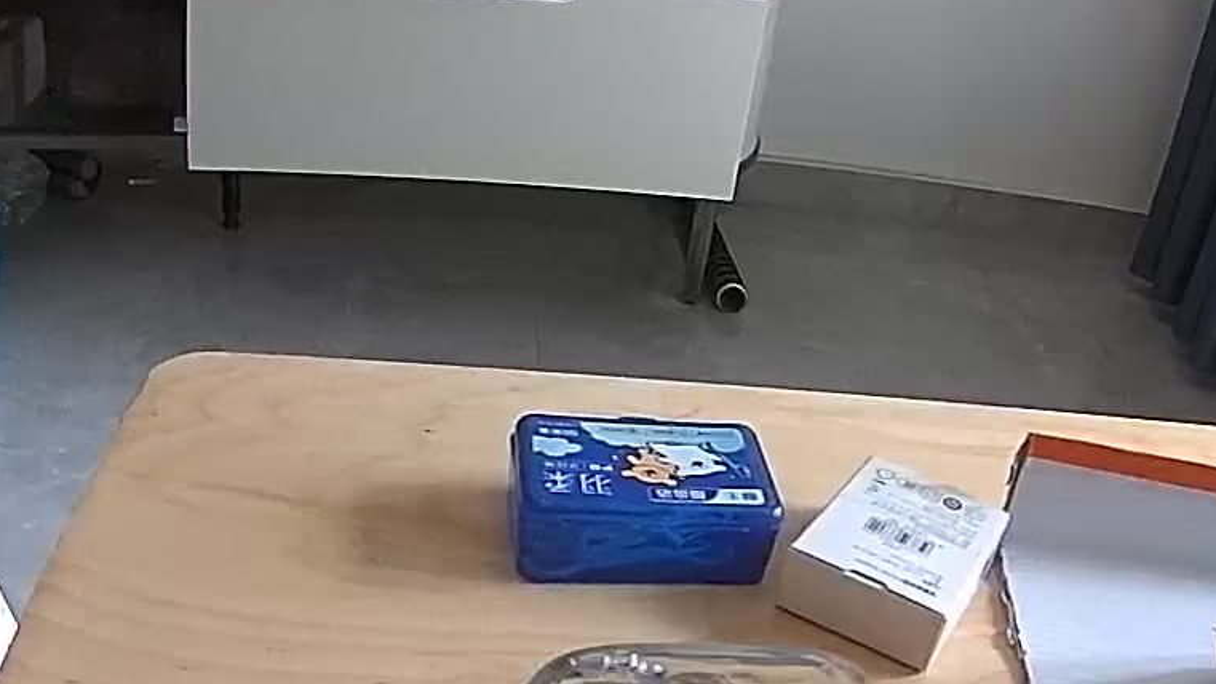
- Splitting the photo down the middle, which half would be safe to throw away if the white carton at (x=897, y=561) is needed, right or left? Format: JSON
- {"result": "left"}
- Would the white carton at (x=897, y=561) have to move leftward in the picture to reach its centre? Format: JSON
- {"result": "yes"}
